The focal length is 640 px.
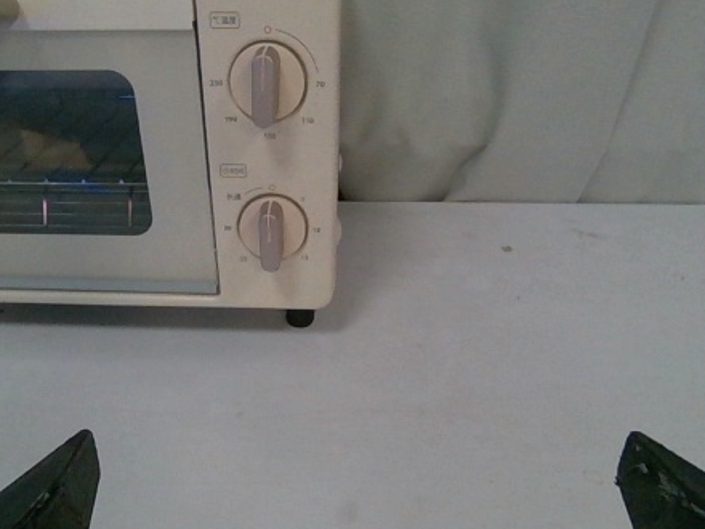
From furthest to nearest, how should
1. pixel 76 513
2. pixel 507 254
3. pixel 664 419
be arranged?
pixel 507 254
pixel 664 419
pixel 76 513

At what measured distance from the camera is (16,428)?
303mm

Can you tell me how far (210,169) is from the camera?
0.32m

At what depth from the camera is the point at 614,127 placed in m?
0.53

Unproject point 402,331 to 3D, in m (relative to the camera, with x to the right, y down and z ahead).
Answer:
(0.030, 0.041, 0.393)

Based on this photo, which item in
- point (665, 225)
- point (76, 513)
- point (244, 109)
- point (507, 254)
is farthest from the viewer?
point (665, 225)

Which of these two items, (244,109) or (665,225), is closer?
(244,109)

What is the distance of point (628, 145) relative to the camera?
1.766 feet

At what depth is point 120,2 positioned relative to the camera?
0.28 meters

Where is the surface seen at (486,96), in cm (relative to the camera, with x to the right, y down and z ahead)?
(10.2, -12.9, 51.2)

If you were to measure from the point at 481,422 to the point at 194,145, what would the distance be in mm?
200

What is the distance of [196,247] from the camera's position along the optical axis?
0.34m

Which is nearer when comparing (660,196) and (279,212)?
(279,212)

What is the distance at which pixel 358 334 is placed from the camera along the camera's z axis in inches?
15.24

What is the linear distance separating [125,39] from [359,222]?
10.59 inches

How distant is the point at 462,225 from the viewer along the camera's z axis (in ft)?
1.71

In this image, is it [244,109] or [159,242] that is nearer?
[244,109]

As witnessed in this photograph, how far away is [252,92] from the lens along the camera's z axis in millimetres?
291

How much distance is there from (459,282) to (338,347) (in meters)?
0.11

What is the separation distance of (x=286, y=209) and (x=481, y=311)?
0.521ft

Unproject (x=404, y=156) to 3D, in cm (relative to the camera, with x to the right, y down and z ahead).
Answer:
(4.1, -8.8, 53.6)

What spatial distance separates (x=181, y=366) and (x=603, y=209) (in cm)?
38.0

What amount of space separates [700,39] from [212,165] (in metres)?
0.39
